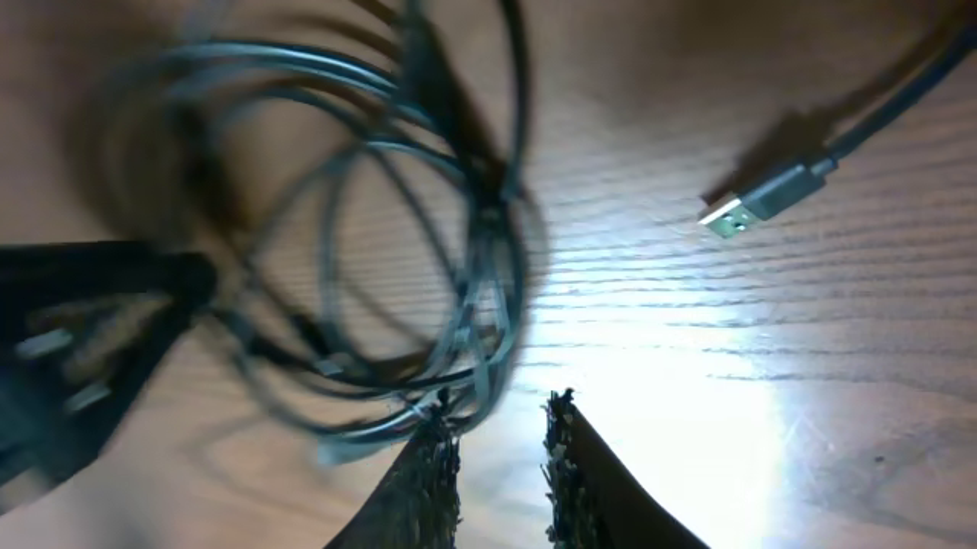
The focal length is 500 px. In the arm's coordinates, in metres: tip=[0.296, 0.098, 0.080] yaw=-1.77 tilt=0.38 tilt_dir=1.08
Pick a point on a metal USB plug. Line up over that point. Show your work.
Metal USB plug: pixel (757, 206)
Where the gripper would land: (578, 294)
Offset right in the picture ≈ 0.051 m
Offset up in the picture ≈ 0.036 m
Picture right, in the arm's axes = (cos(yaw), sin(yaw)) = (cos(-1.77), sin(-1.77)) = (-0.198, -0.980)
Picture up, in the arm's axes = (-sin(yaw), cos(yaw)) = (0.980, -0.198)
Move = offset right × picture right + offset up × picture up = 0.051 × (-0.198, -0.980) + 0.036 × (0.980, -0.198) = (0.025, -0.057) m
Goal = tip + move = (0.296, 0.098) + (0.025, -0.057) = (0.321, 0.041) m
Distance to move = √(0.025² + (-0.057)²) = 0.062 m
Lined up to begin with (within 0.02 m)? 0.062 ≥ 0.02, so no
